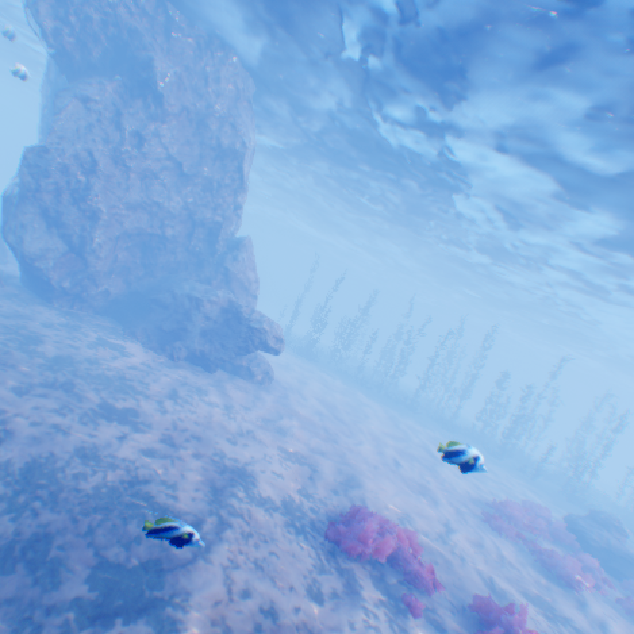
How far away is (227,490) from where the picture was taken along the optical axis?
921cm

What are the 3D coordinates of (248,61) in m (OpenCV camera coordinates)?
(-3.14, -11.23, 19.41)

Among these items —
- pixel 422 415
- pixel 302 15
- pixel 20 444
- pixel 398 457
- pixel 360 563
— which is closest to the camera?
pixel 20 444

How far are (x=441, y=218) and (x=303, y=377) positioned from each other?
13.6 metres

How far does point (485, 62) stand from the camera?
42.7 feet

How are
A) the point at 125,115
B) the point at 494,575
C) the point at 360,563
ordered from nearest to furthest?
the point at 360,563 → the point at 494,575 → the point at 125,115

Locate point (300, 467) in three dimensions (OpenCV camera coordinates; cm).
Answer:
(-52, 438, 1238)

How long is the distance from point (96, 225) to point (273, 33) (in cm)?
970

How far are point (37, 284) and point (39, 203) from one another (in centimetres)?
311

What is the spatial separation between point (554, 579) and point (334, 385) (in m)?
16.5

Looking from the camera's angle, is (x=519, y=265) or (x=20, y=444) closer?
(x=20, y=444)

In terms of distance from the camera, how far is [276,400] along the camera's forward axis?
18.1 metres

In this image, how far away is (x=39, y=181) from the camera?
14956 mm

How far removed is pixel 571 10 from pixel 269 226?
6915 cm

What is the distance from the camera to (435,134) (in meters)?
18.3

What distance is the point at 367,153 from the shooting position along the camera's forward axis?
2364 centimetres

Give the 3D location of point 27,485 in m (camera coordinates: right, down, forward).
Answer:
(-4.84, 2.83, 6.80)

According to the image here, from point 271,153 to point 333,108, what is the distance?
12572 millimetres

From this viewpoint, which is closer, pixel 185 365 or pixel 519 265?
pixel 185 365

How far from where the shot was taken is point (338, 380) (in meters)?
31.2

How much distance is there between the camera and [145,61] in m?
16.6

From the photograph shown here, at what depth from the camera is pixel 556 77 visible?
12398 mm

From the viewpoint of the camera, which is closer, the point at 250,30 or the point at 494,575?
the point at 494,575
